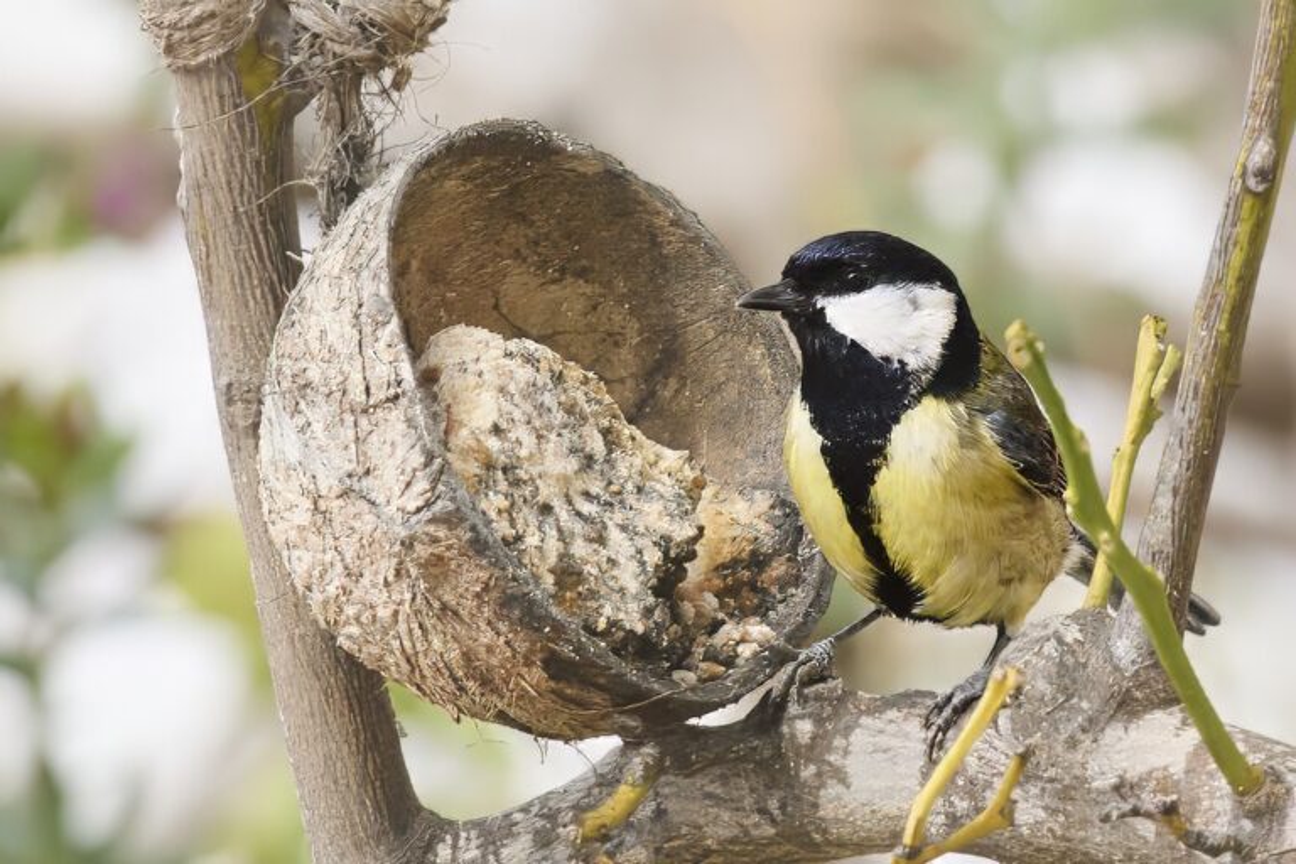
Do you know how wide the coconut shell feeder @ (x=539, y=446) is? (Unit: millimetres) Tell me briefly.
Around 110 mm, I'd say.

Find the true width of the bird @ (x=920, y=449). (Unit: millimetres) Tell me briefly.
Maybe 48 mm.

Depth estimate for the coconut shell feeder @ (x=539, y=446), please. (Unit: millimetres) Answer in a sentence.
It's about 445 mm away.

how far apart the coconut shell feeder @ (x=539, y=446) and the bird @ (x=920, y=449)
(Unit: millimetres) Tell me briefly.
Roughly 69 mm.

